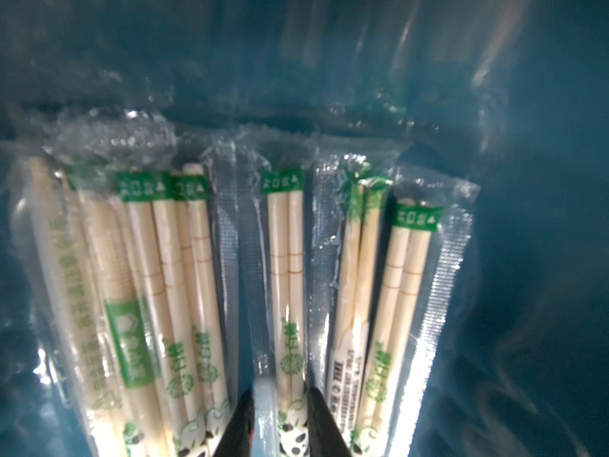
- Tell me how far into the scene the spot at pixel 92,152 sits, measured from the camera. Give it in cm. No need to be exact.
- 7cm or so.
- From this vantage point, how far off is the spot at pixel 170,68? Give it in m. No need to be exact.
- The spot at pixel 170,68 sits about 0.06m away.
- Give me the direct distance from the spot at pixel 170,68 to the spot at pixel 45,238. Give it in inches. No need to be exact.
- Approximately 2in.
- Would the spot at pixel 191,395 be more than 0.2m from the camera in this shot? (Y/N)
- N
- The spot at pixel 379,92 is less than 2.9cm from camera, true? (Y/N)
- N
